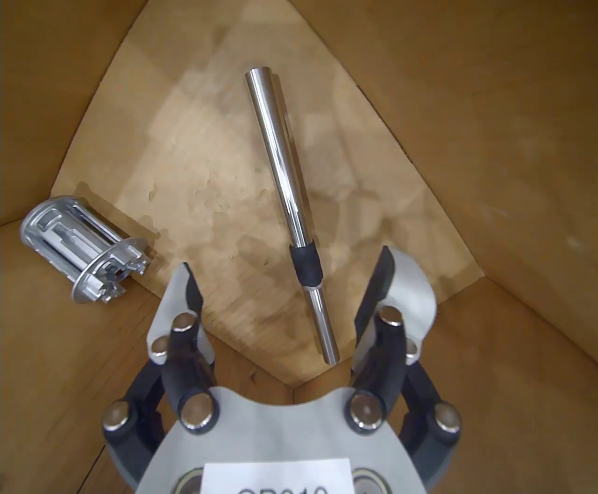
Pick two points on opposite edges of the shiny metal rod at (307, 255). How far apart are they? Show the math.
Real size ≈ 24.0 cm
Edges: (259, 68), (335, 364)
Size in the image = √((335 - 259)² + (364 - 68)²) = 306 px
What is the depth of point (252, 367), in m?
0.230
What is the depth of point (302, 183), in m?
0.167
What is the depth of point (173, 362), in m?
0.070
